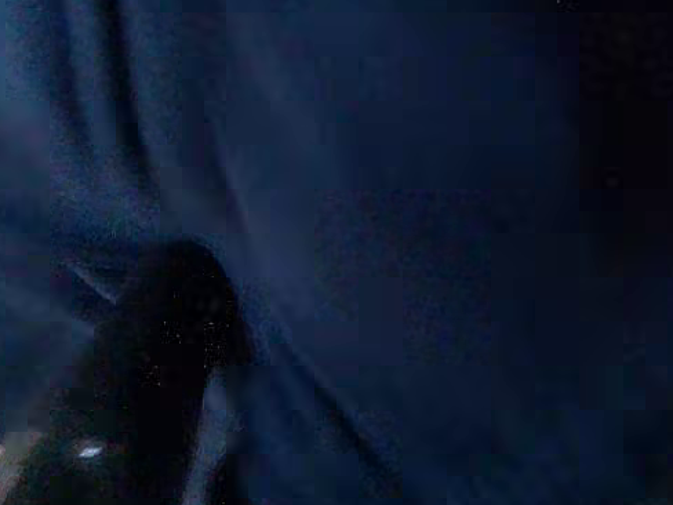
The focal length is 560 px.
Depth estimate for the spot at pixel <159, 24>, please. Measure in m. It's 0.068 metres away.
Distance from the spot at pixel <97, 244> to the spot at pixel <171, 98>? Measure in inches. I'd say 0.9 inches.
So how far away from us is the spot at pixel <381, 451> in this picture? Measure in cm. It's 6.8 centimetres away.
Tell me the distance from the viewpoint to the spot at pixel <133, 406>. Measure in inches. About 2.4 inches from the camera.
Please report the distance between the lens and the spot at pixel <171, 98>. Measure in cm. The depth is 7.4 centimetres.
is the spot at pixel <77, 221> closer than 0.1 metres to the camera yes
